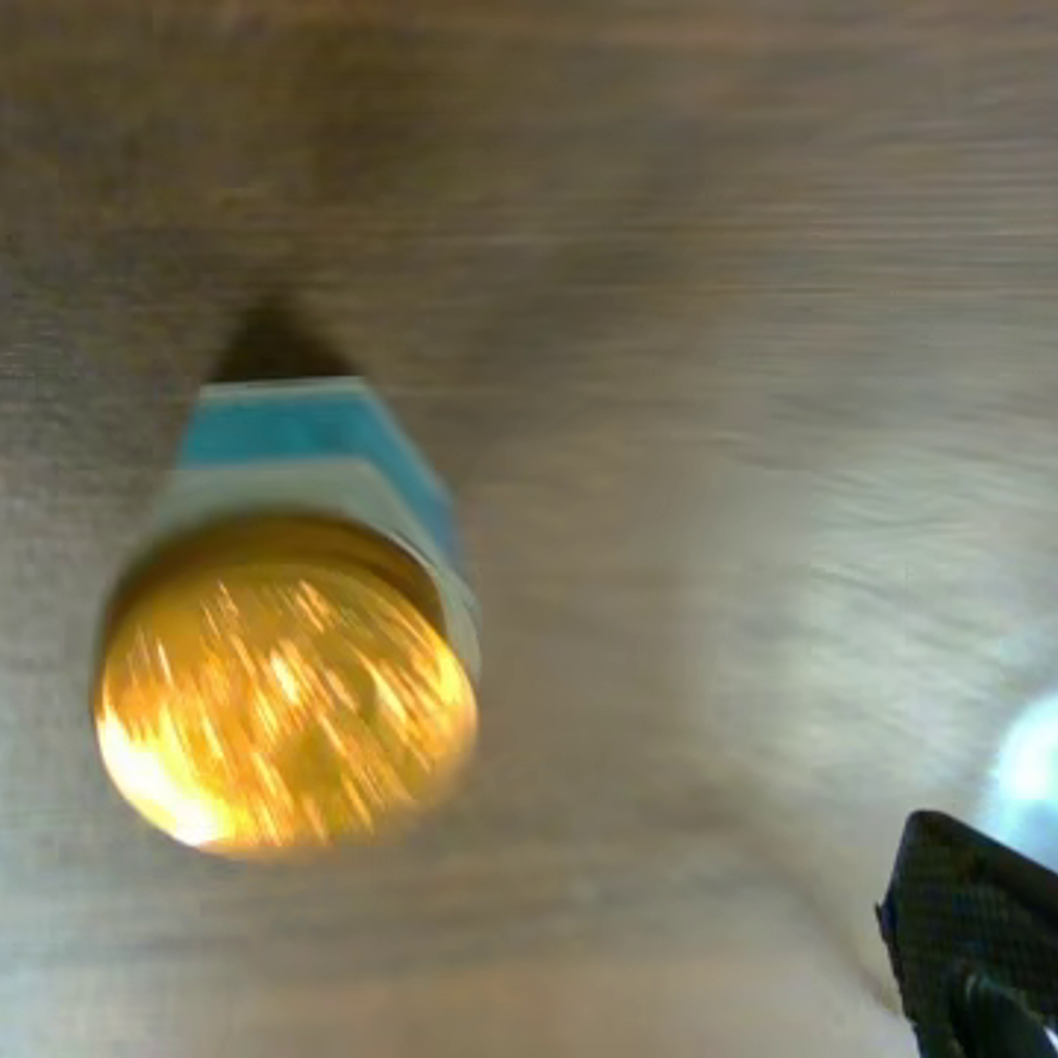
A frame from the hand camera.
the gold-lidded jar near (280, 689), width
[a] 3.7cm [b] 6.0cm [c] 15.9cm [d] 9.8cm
a
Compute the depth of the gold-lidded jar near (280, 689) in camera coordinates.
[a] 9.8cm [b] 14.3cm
a
